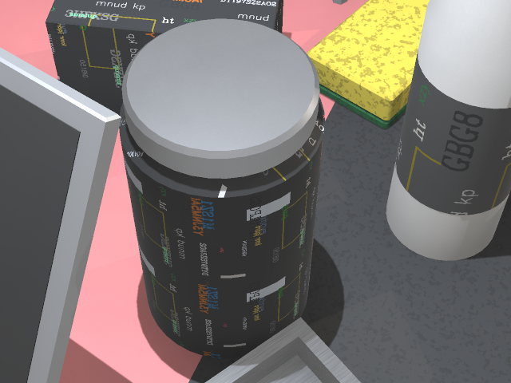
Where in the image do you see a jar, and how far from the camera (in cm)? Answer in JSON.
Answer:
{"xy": [223, 180], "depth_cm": 32.2}

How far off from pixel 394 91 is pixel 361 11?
0.235 feet

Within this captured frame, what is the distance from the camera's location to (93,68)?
497mm

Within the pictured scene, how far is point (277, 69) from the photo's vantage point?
0.337 m

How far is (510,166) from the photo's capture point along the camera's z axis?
0.412 meters

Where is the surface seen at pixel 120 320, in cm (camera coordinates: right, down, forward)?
(-6.8, 6.5, 44.0)

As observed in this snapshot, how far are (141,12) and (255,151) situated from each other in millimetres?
196

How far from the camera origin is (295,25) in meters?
0.581

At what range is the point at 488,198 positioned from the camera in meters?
0.425

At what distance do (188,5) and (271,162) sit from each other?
7.50 inches

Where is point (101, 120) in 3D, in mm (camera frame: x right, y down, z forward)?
(-50, -23, 288)

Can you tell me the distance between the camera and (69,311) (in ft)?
1.073

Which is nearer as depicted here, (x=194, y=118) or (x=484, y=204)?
(x=194, y=118)

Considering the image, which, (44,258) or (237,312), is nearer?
(44,258)

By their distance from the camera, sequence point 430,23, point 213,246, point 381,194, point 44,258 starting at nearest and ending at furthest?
point 44,258 → point 213,246 → point 430,23 → point 381,194

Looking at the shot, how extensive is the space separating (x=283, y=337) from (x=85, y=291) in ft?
0.360

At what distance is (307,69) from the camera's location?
0.337 metres

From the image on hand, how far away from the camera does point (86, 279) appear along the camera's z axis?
1.494 ft
